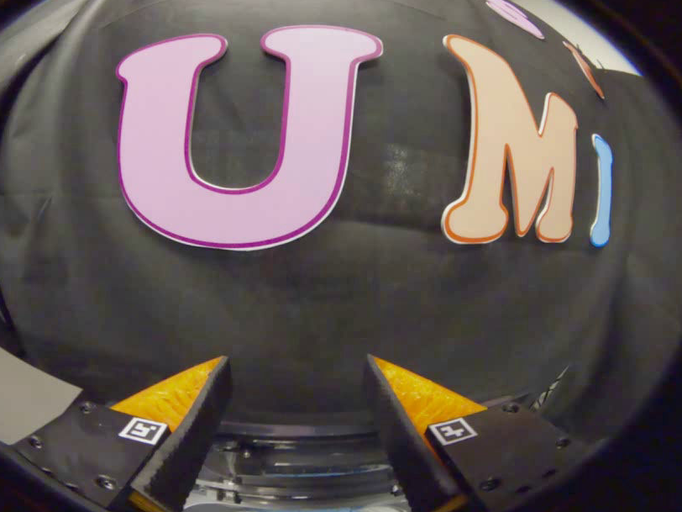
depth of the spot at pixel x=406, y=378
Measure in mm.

approximately 119 millimeters

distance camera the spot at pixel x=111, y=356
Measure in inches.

approximately 12.7 inches

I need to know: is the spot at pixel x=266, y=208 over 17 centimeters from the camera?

yes

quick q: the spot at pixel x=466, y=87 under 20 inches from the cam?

yes

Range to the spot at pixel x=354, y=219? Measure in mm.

approximately 276 millimeters

